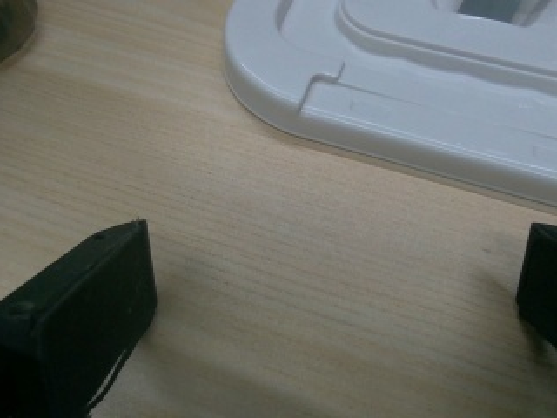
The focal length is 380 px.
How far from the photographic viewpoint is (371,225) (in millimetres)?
105

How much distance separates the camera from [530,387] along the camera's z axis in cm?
8.4

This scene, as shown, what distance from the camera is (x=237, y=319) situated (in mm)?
95

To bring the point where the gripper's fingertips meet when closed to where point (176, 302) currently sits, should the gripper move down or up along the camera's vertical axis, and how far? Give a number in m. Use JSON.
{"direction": "down", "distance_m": 0.017}

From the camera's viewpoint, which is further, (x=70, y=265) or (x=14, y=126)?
(x=14, y=126)

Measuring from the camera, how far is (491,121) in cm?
11.0

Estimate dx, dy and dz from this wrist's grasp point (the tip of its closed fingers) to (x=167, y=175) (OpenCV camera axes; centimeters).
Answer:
(-4.9, -1.7, 0.5)

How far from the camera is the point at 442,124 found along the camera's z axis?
107mm

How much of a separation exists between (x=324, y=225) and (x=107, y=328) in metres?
0.060

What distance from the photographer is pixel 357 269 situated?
9.9 cm

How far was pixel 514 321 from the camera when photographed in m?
0.091

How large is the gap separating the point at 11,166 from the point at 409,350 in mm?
127

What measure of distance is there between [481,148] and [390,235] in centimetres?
3.6

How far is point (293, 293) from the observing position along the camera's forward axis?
0.320 ft

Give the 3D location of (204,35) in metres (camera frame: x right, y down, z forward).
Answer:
(-0.028, -0.066, 0.145)

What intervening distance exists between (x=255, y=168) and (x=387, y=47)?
6.1cm

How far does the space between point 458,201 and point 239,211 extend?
0.063 m

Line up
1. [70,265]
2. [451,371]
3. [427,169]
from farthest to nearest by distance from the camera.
[427,169], [451,371], [70,265]

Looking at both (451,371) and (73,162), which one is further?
(73,162)

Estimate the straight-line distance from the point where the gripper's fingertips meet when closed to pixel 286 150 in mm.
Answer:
29

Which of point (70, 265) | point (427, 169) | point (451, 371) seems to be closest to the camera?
point (70, 265)

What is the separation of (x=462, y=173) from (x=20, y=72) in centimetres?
15.4

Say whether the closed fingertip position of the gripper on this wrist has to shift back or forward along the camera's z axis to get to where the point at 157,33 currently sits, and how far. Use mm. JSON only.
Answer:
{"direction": "forward", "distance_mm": 34}

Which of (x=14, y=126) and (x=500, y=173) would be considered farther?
(x=14, y=126)

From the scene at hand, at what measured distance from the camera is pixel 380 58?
125mm

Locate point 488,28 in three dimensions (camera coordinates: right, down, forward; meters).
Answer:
(0.070, -0.061, 0.122)

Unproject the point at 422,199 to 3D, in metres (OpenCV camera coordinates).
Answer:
(0.042, -0.003, 0.108)
